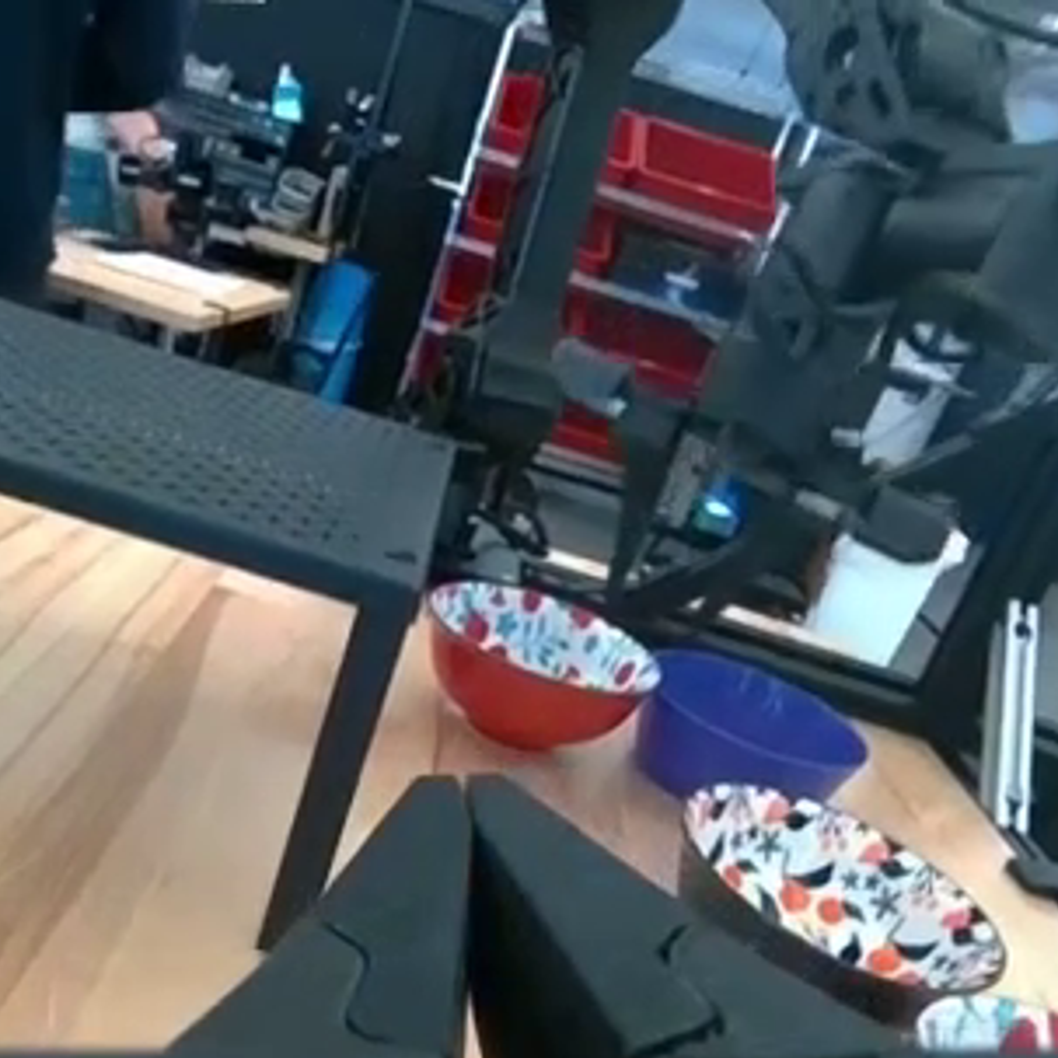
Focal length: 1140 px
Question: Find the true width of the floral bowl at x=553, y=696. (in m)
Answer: 0.104 m

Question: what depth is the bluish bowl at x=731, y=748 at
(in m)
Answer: 0.542 m

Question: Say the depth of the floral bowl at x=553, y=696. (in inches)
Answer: 21.0 in

